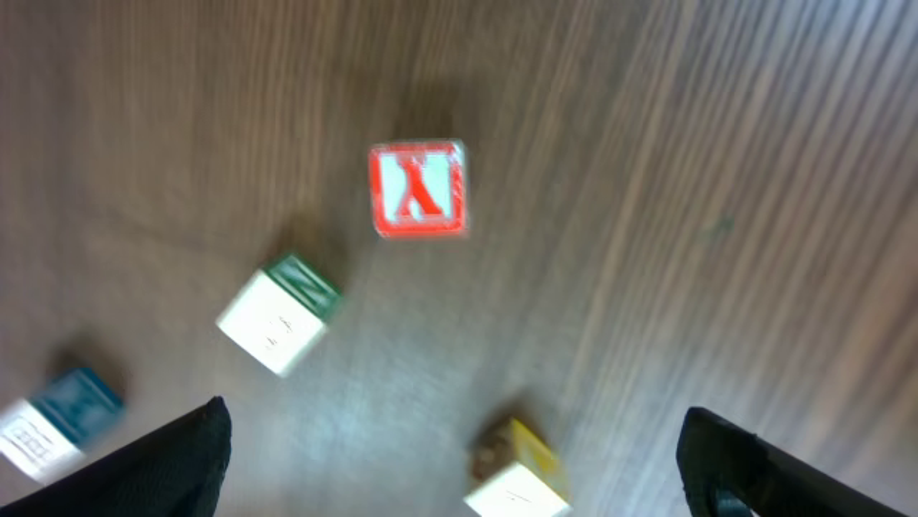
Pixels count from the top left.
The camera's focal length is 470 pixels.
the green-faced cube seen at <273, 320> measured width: 3 centimetres
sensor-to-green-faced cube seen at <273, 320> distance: 17 centimetres
